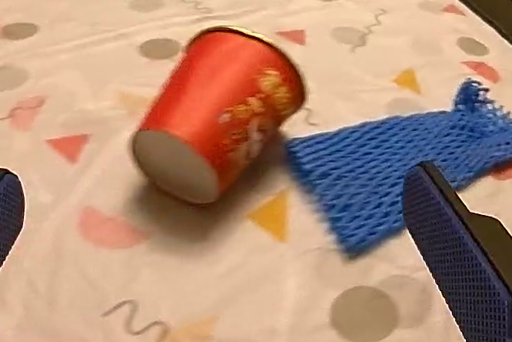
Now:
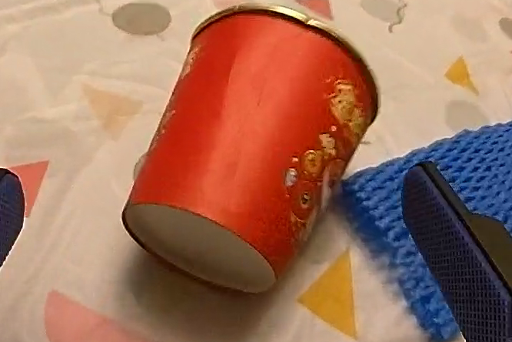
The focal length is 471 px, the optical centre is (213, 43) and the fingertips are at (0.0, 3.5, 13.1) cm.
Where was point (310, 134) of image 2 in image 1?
[241, 97]
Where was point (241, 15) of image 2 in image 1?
[211, 33]
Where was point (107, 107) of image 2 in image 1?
[132, 102]
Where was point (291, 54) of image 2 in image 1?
[238, 53]
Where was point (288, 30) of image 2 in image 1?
[240, 40]
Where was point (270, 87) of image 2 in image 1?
[219, 71]
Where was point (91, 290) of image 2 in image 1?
[110, 204]
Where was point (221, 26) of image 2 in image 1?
[198, 40]
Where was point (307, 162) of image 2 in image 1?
[236, 112]
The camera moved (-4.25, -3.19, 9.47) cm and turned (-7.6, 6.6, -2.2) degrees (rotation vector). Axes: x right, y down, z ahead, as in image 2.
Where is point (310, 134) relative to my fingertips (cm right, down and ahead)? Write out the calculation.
In image 1: (241, 97)
Lens distortion: small
With the camera's turn undone = (241, 97) rotated by (7.6, -6.6, 2.2) degrees = (186, 34)
Disparity in x = 186 − 310 = -124 px
Pixels from centre = 186 − 213 = -27 px
Depth = (focal length × move right − pixels from centre × move ahead) / disparity = (471 × (-4.25) − (-27) × 9.47) / (-124) = (-2001.75 − (-255.69)) / (-124) = -1746.06 / (-124) = 14.1 cm
Right of the camera ≈ 3.0 cm
Down from the camera ≈ 2.8 cm
Offset = (right, down, depth) − fingertips = (3.0, 2.8, 14.1) − (0.0, 3.5, 13.1) = (3.0, -0.7, 1.0) cm
Would closing now pinch that exact spot? maybe
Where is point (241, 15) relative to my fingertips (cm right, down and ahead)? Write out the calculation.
In image 1: (211, 33)
Lens distortion: small
With the camera's turn undone = (211, 33) rotated by (7.6, -6.6, 2.2) degrees = (158, -32)
Disparity in x = 158 − 241 = -83 px
Pixels from centre = 158 − 213 = -55 px
Depth = (focal length × move right − pixels from centre × move ahead) / disparity = (471 × (-4.25) − (-55) × 9.47) / (-83) = (-2001.75 − (-520.85)) / (-83) = -1480.9 / (-83) = 17.8 cm
Right of the camera = (x − centre x) × depth / focal length = (241 − 213) × 17.8 / 471 = 1.1 cm
Down from the camera = (y − centre y) × depth / focal length = (15 − 43) × 17.8 / 471 = -1.1 cm
Offset = (right, down, depth) − fingertips = (1.1, -1.1, 17.8) − (0.0, 3.5, 13.1) = (1.1, -4.6, 4.7) cm
Would closing now pinch that exact spot? no
